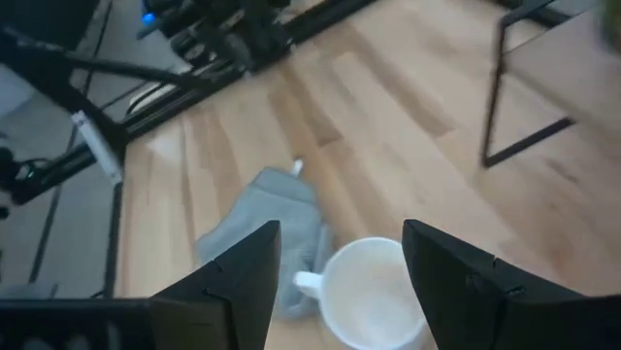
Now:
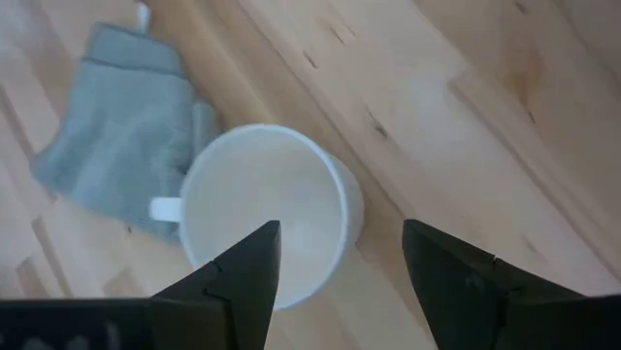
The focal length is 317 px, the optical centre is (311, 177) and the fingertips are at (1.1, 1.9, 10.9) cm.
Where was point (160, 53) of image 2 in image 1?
[303, 190]
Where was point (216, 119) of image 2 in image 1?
[333, 238]
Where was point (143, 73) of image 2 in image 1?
[288, 199]
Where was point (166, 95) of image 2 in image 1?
[302, 215]
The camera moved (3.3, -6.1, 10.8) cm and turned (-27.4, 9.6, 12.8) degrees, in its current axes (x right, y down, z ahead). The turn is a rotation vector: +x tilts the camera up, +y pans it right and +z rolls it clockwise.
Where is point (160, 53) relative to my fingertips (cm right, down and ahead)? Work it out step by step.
In image 1: (303, 190)
Lens distortion: small
With the camera's turn undone = (303, 190) rotated by (27.4, -9.6, -12.8) degrees = (230, 37)
Shift in x = 230 - 160 = 70 px
Pixels from centre = 230 - 311 = -81 px
Depth = (focal length * move right - pixels from centre * move ahead) / shift = (317 * 3.3 - (-81) * 10.8) / 70 = (1046.1 - (-874.8)) / 70 = 1920.9 / 70 = 27.4 cm
Right of the camera: about -13.2 cm
Down from the camera: about -10.8 cm
From the fingertips = (right, down, depth) - fingertips = (-13.2, -10.8, 27.4) - (1.1, 1.9, 10.9) = (-14.3, -12.7, 16.5) cm
Would closing now pinch that exact spot? no
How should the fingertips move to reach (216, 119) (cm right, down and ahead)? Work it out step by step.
In image 1: (333, 238)
Lens distortion: small
With the camera's turn undone = (333, 238) rotated by (27.4, -9.6, -12.8) degrees = (275, 84)
Shift in x = 275 - 216 = 59 px
Pixels from centre = 275 - 311 = -36 px
Depth = (focal length * move right - pixels from centre * move ahead) / shift = (317 * 3.3 - (-36) * 10.8) / 59 = (1046.1 - (-388.8)) / 59 = 1434.9 / 59 = 24.3 cm
Right of the camera = (x - centre x) * depth / focal length = (216 - 311) * 24.3 / 317 = -7.3 cm
Down from the camera = (y - centre y) * depth / focal length = (119 - 177) * 24.3 / 317 = -4.4 cm
From the fingertips = (right, down, depth) - fingertips = (-7.3, -4.4, 24.3) - (1.1, 1.9, 10.9) = (-8.4, -6.3, 13.4) cm
Would closing now pinch that exact spot? no
